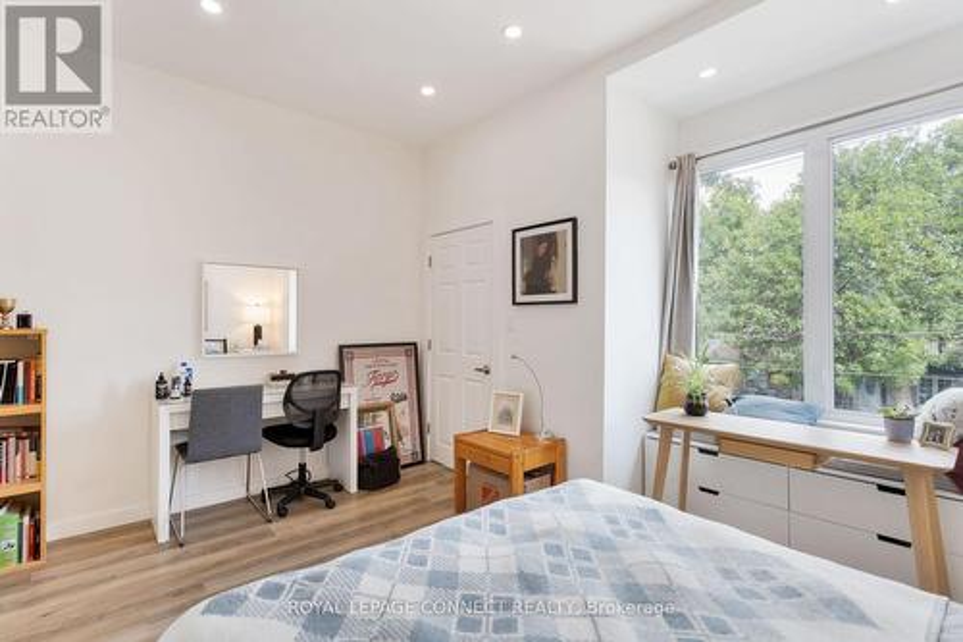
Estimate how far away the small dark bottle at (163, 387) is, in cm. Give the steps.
Endpoints: (162, 372), (162, 400)
Actual size ≈ 17.4 cm
Apparent size = 400 - 372 = 28 px
Focal length ≈ 470 px
Depth = focal length · actual size / apparent size = 470 · 17.4 / 28 = 292.1 cm
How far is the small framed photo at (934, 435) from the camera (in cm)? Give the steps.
Endpoints: (918, 439), (955, 439)
Actual size ≈ 15.8 cm
Apparent size = 955 - 918 = 37 px
Depth = focal length · actual size / apparent size = 470 · 15.8 / 37 = 200.7 cm
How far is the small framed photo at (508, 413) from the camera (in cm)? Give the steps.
Endpoints: (506, 390), (506, 435)
Actual size ≈ 30.7 cm
Apparent size = 435 - 390 = 45 px
Depth = focal length · actual size / apparent size = 470 · 30.7 / 45 = 320.6 cm
